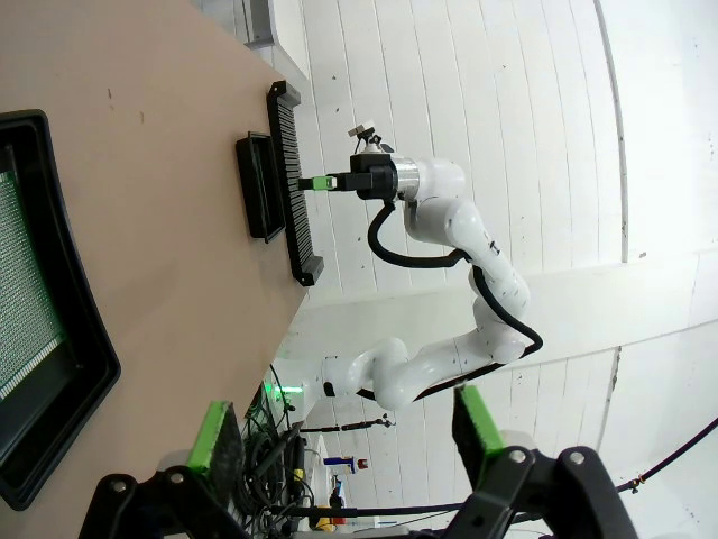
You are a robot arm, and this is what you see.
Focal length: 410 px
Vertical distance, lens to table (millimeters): 223
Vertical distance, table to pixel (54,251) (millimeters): 19
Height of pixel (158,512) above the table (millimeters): 158
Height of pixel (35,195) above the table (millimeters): 15
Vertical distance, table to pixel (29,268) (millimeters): 0
